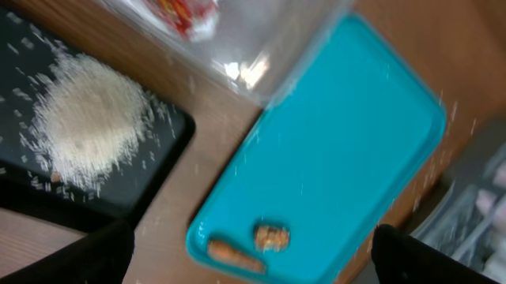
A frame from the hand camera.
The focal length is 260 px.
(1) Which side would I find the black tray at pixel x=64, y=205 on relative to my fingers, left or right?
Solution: left
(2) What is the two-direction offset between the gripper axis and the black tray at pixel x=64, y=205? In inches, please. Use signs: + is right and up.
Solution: (-9.2, -5.3)
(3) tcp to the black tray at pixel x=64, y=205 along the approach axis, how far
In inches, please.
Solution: 6.9
